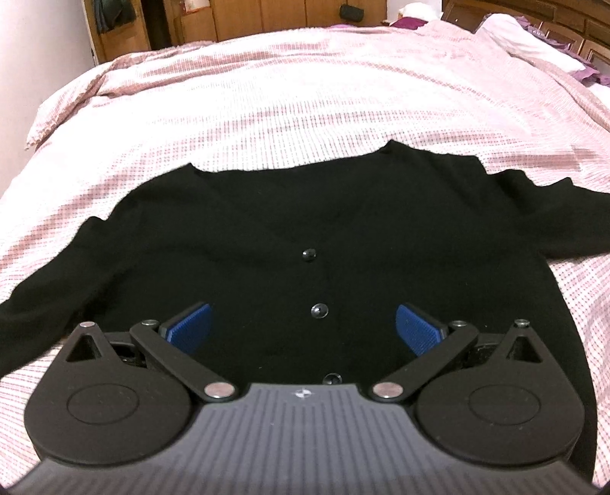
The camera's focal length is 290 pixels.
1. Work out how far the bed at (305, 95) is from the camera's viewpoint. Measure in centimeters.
46.8
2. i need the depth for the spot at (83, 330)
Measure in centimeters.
7.5
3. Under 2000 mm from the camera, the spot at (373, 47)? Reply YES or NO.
YES
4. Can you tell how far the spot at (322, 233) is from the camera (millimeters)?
248
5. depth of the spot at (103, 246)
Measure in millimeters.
251
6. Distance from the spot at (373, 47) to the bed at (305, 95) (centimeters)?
54.1
